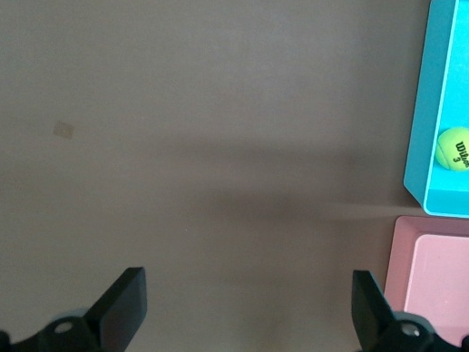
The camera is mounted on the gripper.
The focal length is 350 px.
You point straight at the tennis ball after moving 28.1 centimetres right and 2.8 centimetres up.
